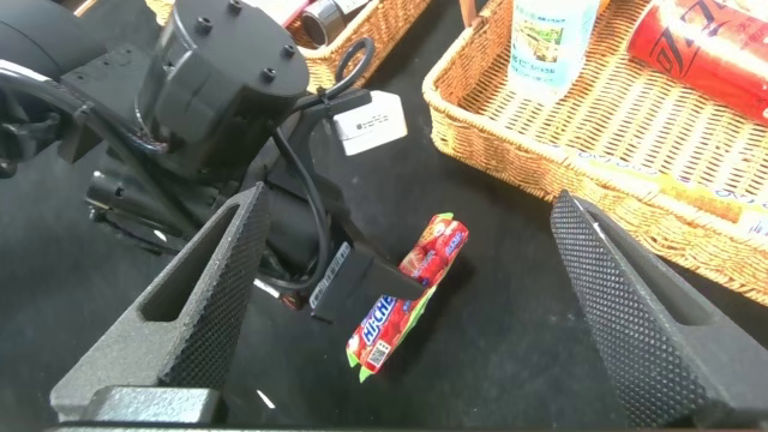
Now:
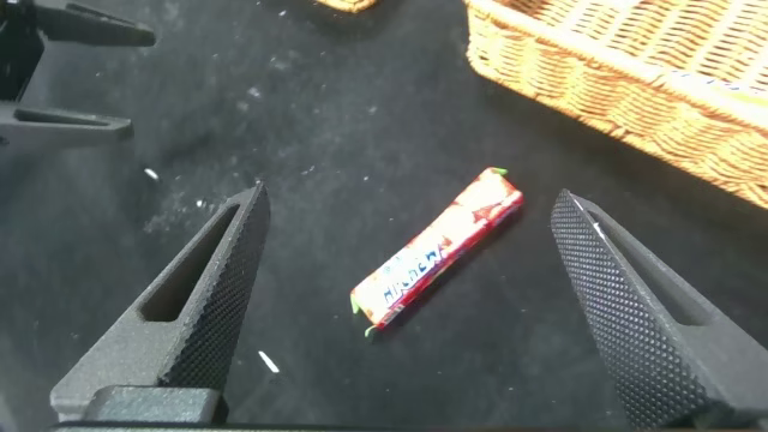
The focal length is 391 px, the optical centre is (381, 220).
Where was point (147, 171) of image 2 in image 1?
[154, 232]
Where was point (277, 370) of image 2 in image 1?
[274, 406]
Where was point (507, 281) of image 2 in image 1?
[468, 319]
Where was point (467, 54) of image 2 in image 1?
[431, 136]
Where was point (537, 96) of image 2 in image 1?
[486, 169]
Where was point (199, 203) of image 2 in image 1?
hidden
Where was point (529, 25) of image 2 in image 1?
[474, 119]
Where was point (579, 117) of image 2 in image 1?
[519, 185]
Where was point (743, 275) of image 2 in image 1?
hidden
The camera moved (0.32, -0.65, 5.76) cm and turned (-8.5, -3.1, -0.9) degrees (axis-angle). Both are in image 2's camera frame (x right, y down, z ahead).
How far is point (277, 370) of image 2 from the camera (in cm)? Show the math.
Same point in image 1: (274, 406)
Lens distortion: small
Corrected for the turn = (274, 406) rotated by (8.5, 3.1, 0.9) degrees = (299, 336)
Disparity in y = 336 - 370 = -34 px
Pixels from centre = 336 - 220 = 116 px
Depth = (focal length · move down - pixels from centre · move ahead) / disparity = (391 · (-0.65) - 116 · 5.76) / (-34) = (-254.15 - 668.16) / (-34) = -922.31 / (-34) = 27.1 cm
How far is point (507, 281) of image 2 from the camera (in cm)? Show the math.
Same point in image 1: (468, 319)
Lens distortion: small
Corrected for the turn = (468, 319) rotated by (8.5, 3.1, 0.9) degrees = (487, 261)
Disparity in x = 487 - 507 = -20 px
Pixels from centre = 487 - 381 = 106 px
Depth = (focal length · move right - pixels from centre · move ahead) / disparity = (391 · 0.32 - 106 · 5.76) / (-20) = (125.12 - 610.56) / (-20) = -485.44 / (-20) = 24.3 cm
